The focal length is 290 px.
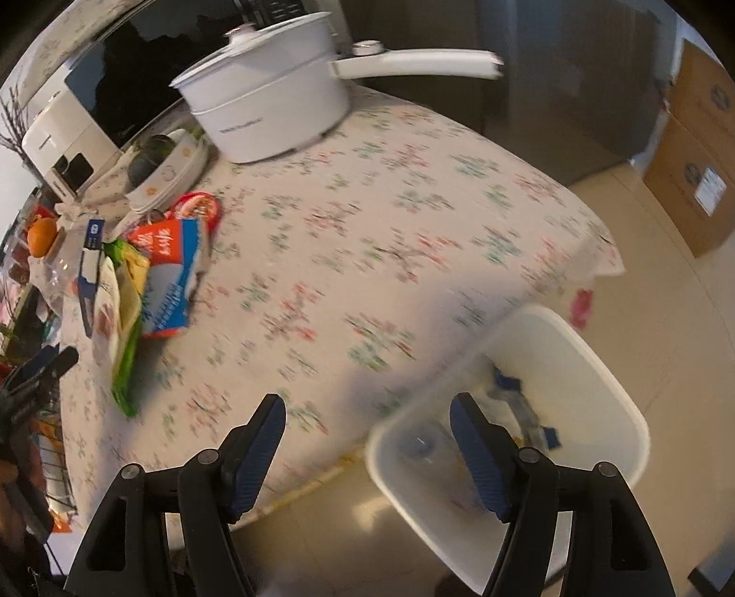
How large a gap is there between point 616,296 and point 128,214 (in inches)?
42.08

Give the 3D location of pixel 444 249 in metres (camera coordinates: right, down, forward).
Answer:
(0.064, -0.041, 0.236)

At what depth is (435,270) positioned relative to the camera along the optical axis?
0.228 metres

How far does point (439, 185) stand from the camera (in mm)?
274

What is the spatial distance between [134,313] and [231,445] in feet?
0.717

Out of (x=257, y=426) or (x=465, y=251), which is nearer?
(x=257, y=426)

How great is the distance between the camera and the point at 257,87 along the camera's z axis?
10.13 inches

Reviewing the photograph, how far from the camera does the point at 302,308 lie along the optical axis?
9.41 inches

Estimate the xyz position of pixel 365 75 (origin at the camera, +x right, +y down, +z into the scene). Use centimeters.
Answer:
(-0.3, -29.1, 29.8)

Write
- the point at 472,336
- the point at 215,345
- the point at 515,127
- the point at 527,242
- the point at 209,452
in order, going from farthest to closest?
the point at 515,127 → the point at 215,345 → the point at 527,242 → the point at 472,336 → the point at 209,452

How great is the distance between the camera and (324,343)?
0.220m

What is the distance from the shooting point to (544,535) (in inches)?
1.53

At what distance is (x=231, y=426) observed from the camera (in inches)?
8.03

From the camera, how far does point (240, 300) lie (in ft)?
0.853

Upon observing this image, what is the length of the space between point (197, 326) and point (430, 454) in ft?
0.916

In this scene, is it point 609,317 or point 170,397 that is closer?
point 170,397

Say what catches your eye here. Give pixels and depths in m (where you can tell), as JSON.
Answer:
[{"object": "white bin", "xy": [581, 369], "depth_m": 0.224}, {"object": "tile floor", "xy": [652, 321]}]

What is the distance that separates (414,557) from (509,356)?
15.19 inches
